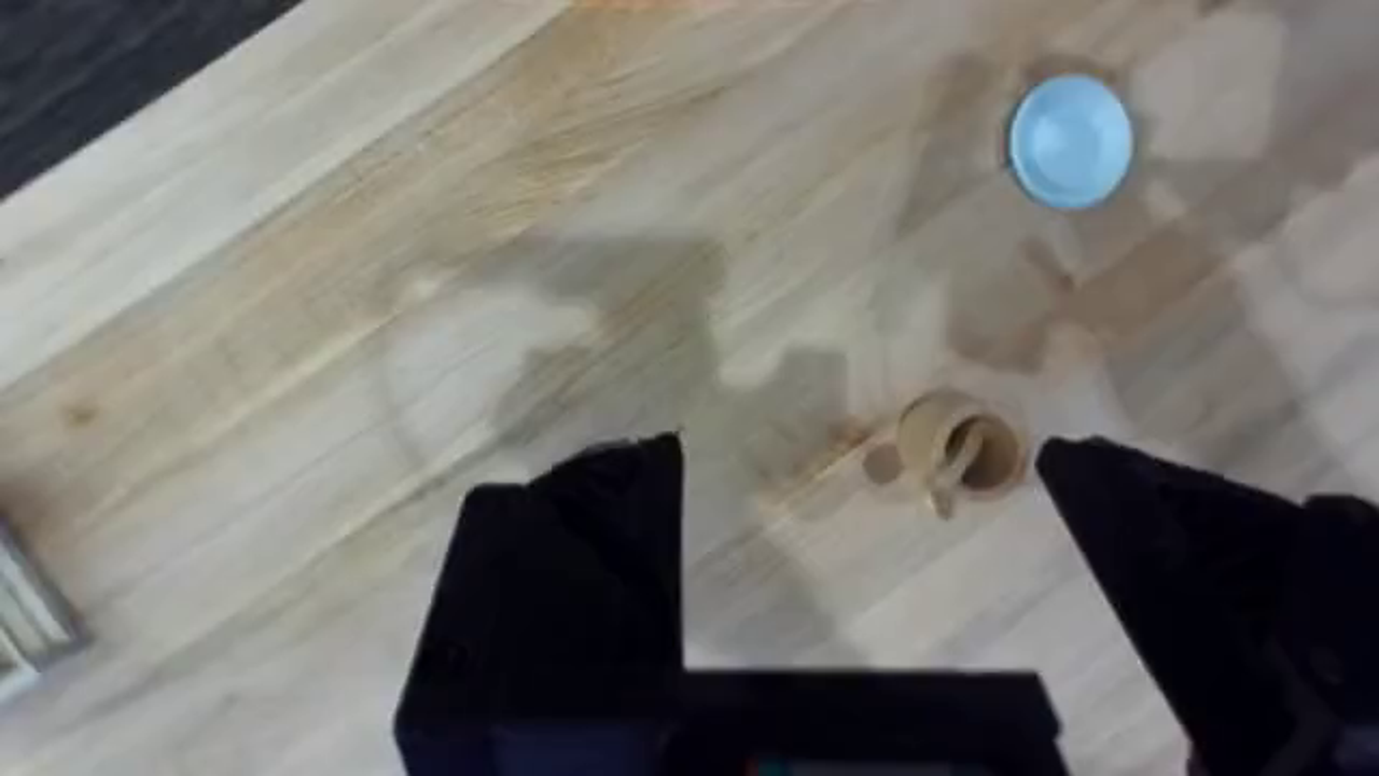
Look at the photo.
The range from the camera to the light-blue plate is 49 centimeters.
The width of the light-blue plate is 8 centimeters.
